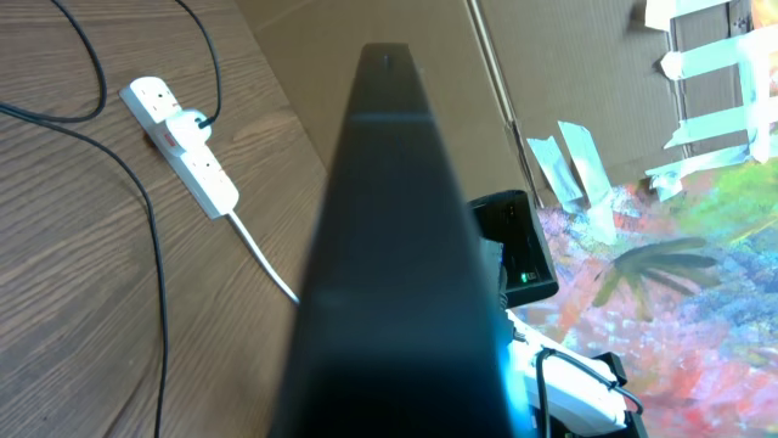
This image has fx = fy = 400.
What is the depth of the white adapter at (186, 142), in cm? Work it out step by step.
Physical span ~ 6.9 cm
Endpoints: (166, 157), (208, 126)
Span in the image = sqrt((208 - 166)**2 + (157 - 126)**2) = 52 px
Depth = focal length * physical span / span in the image = 400 * 6.9 / 52 = 53.1 cm
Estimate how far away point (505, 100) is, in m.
0.815
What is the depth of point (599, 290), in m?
1.013
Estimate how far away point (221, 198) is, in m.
0.581
